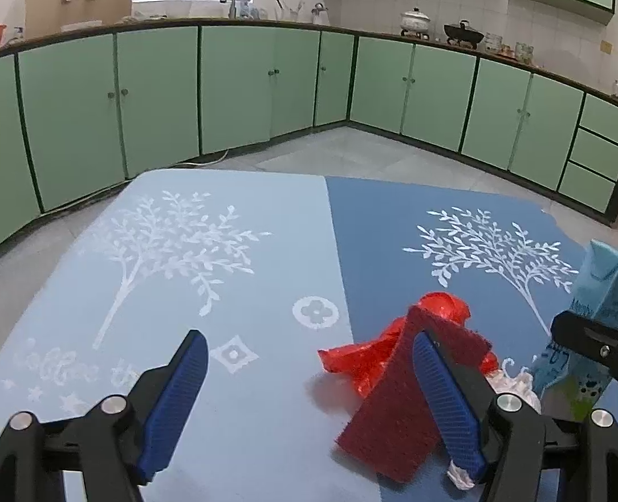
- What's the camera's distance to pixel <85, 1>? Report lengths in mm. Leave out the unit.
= 1013
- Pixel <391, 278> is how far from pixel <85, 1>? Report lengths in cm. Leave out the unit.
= 171.8
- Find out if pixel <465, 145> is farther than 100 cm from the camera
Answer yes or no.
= Yes.
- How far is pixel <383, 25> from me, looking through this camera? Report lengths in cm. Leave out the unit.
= 251.7
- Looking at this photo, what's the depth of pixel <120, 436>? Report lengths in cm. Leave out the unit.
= 6.3
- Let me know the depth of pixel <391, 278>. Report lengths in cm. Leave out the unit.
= 28.8
